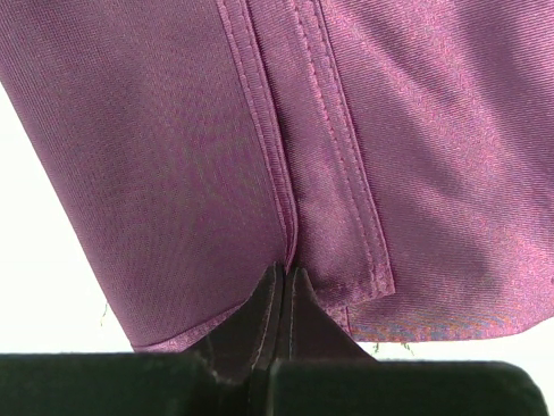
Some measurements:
Distance of the surface at (333, 354) from the lens in millimetres?
77 mm.
Please report the distance between the lens and the surface at (406, 232). Use millimetres.
137 mm.
quick q: the surface at (519, 16) under 66 mm from the cam?
No.
Tell me which of the surface at (216, 130) and the surface at (379, 350) is more distant from the lens.
The surface at (379, 350).
Depth estimate for the surface at (75, 206), please. Use millimetres.
145 mm.
